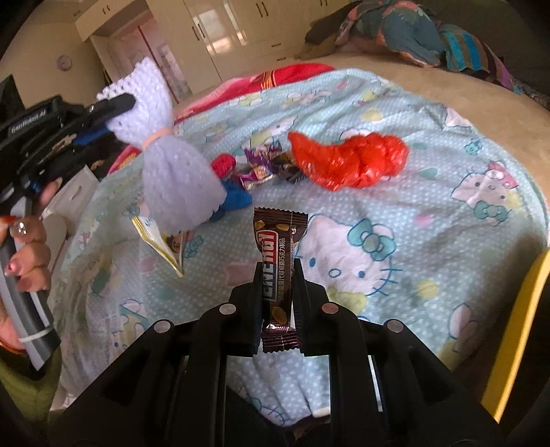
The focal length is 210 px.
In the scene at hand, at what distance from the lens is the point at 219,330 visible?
6.6cm

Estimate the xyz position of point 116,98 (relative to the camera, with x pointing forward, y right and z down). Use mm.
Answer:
(110, -124, -94)

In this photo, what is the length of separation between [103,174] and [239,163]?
5.319 ft

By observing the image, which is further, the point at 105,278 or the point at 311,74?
the point at 311,74

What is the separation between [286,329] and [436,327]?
0.347 ft

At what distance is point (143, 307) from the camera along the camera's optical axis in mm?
176

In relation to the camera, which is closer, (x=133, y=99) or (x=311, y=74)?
(x=133, y=99)

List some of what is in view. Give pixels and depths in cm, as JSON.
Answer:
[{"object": "crumpled red plastic bag", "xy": [347, 162], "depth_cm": 17.2}, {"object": "pale blue cartoon-cat bedspread", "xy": [413, 224], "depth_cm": 15.9}, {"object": "chocolate bar wrapper", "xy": [277, 241], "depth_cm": 11.0}, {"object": "yellow-edged sachet", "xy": [165, 244], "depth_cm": 19.3}]

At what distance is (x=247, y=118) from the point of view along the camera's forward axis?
0.417 meters

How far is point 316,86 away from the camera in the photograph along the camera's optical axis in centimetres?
44.5

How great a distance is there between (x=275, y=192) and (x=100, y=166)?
1.720m

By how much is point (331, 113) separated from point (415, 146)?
0.162 meters

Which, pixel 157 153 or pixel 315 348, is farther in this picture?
pixel 157 153

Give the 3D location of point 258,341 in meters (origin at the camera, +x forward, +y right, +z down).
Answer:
(0.071, -0.006, 0.046)

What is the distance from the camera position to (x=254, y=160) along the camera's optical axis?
22.6 cm

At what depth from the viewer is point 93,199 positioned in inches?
17.32

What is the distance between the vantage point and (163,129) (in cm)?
12.7

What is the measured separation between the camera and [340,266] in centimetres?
15.6
